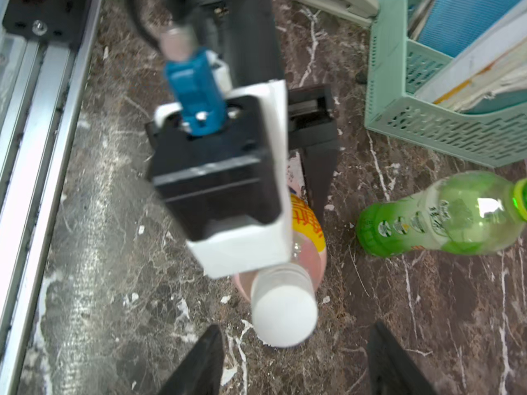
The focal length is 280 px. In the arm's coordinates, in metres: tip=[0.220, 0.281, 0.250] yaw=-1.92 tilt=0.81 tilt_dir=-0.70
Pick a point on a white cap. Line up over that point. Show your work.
White cap: at (284, 315)
Going straight down, the gripper lands at: (276, 325)
Error right in the image ~ 0.003 m
Error up in the image ~ 0.004 m
Image right, in the arm's axes = (cos(yaw), sin(yaw)) = (cos(-1.92), sin(-1.92)) = (-0.342, -0.940)
Image up, in the arm's axes = (-sin(yaw), cos(yaw)) = (0.940, -0.342)
Move = error right * image right + error up * image up = 0.003 * (-0.342, -0.940) + 0.004 * (0.940, -0.342) = (0.003, -0.004) m
Target = tip + move = (0.220, 0.281) + (0.003, -0.004) = (0.223, 0.277) m
Length of the move = sqrt(0.003**2 + (-0.004)**2) = 0.005 m
Lined up to begin with (within 0.02 m)? 0.005 < 0.02, so yes
